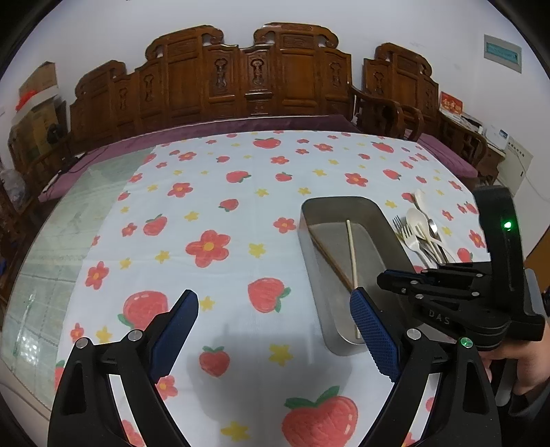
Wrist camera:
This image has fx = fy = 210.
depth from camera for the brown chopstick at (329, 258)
28.8 cm

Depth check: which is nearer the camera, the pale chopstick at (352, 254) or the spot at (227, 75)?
the pale chopstick at (352, 254)

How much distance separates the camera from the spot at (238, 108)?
110.3 cm

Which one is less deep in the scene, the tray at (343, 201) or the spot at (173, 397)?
the spot at (173, 397)

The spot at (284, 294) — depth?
25.7 cm

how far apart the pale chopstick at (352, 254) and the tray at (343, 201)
8.1 cm

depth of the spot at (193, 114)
108.8 cm

